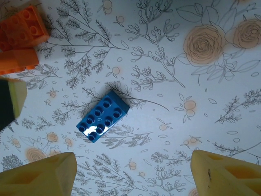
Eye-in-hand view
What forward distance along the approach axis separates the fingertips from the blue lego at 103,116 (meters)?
0.091

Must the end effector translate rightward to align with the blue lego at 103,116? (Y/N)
N.

